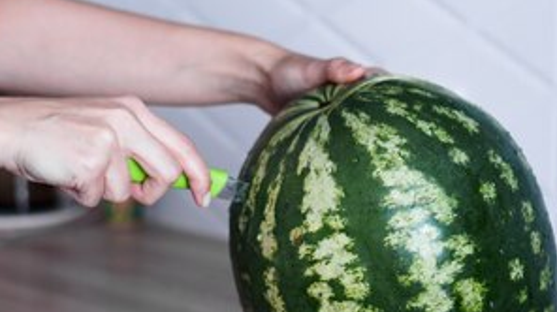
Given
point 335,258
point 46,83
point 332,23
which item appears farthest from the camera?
point 332,23

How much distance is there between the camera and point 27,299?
1.78 m

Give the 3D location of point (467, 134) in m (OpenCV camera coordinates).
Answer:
(0.15, -0.02, 1.15)

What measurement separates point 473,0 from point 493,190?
584mm

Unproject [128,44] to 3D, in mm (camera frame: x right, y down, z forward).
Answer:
(-153, -115, 1474)

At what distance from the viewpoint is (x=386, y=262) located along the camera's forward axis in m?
1.11

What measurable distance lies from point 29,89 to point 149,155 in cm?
41

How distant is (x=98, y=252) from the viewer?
6.58 ft

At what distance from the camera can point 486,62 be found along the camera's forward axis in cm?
168

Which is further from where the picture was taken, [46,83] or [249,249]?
[46,83]

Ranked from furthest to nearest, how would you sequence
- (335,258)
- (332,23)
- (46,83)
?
(332,23)
(46,83)
(335,258)

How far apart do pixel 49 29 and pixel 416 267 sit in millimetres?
533

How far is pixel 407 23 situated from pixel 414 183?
2.17ft

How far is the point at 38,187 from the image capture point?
2.19 metres

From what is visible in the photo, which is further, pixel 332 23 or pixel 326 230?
pixel 332 23

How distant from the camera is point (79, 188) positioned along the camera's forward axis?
3.62ft

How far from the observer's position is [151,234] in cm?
210

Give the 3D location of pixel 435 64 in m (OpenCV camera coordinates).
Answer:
(0.19, -0.11, 1.73)

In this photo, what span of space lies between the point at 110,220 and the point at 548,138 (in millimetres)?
782

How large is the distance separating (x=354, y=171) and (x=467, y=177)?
89 millimetres

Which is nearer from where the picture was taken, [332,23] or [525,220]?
[525,220]

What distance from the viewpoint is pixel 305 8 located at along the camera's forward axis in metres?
1.86

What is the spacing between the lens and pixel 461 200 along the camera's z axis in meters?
1.12
